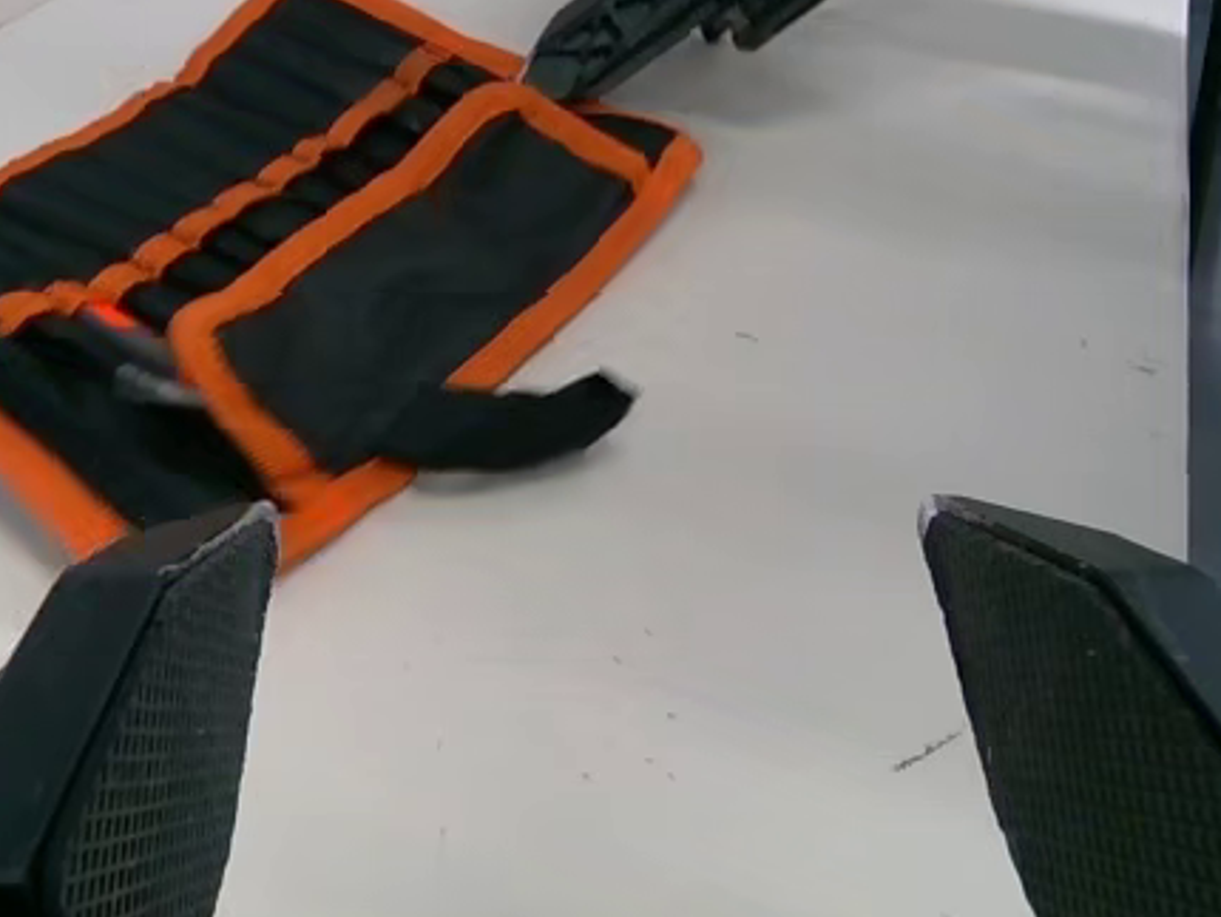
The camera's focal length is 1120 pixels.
Determine the distance from the black strap at (447, 430) to the orange-and-black grip at (347, 217). Roughly is fine.
Approximately 8 centimeters
What's the real length of the black strap, longest dimension? Roughly is fine.
Approximately 5 centimeters
How much distance separates the camera from the black strap? Roughly is fine.
Approximately 23 centimeters
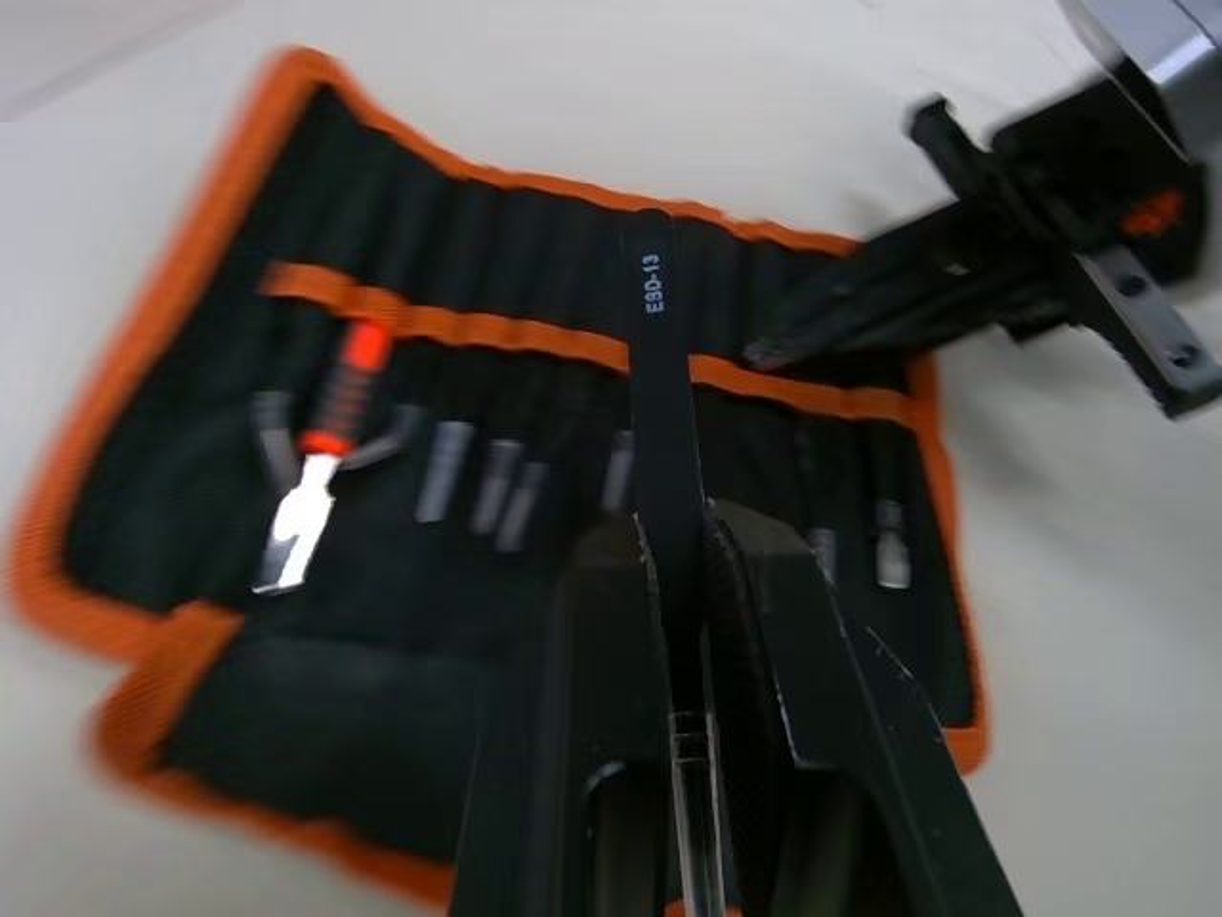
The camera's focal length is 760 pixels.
How much distance separates the camera from the orange-and-black grip? Roughly is fine.
Approximately 19 centimeters
